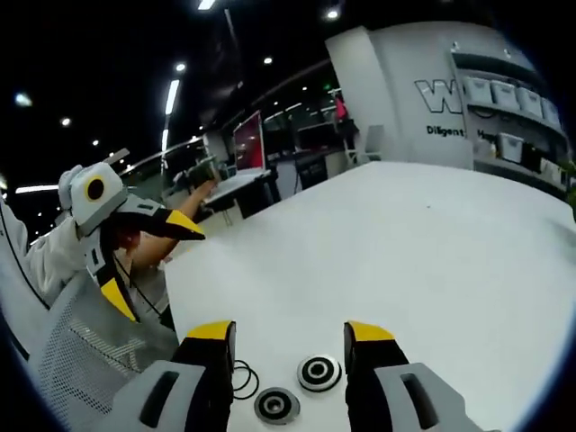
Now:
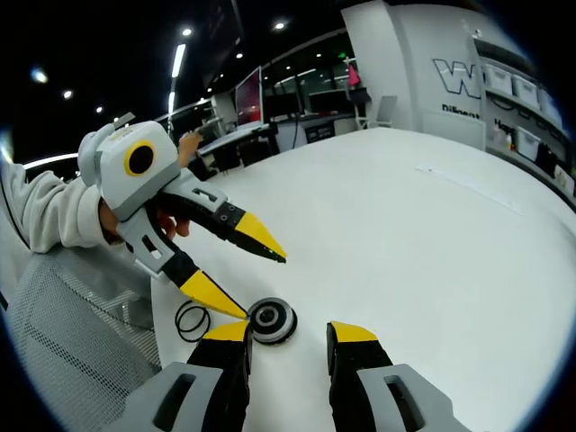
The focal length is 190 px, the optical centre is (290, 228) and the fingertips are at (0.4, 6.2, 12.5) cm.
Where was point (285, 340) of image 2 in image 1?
[333, 387]
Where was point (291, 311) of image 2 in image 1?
[337, 364]
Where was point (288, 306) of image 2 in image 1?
[333, 359]
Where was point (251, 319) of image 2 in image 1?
[303, 372]
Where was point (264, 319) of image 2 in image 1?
[315, 372]
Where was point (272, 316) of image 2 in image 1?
[322, 369]
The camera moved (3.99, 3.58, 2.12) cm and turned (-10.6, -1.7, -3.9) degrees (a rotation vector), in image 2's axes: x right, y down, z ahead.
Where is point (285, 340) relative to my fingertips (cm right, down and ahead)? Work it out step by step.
In image 1: (333, 387)
Lens distortion: too large to triangulate
Estimated depth ~ 13.2 cm
Right of the camera ~ -0.3 cm
Down from the camera ~ 8.8 cm
Offset = (right, down, depth) - fingertips = (-0.3, 8.8, 13.2) - (0.4, 6.2, 12.5) = (-0.7, 2.6, 0.7) cm
Is that point where the fingertips would close? no
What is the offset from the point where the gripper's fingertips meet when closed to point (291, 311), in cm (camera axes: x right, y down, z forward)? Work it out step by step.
In image 1: (337, 364)
Lens distortion: too large to triangulate
Estimated depth ~ 14.4 cm
Right of the camera ~ 0.1 cm
Down from the camera ~ 6.7 cm
Offset = (right, down, depth) - fingertips = (0.1, 6.7, 14.4) - (0.4, 6.2, 12.5) = (-0.3, 0.5, 1.9) cm
Is that point where the fingertips would close? no
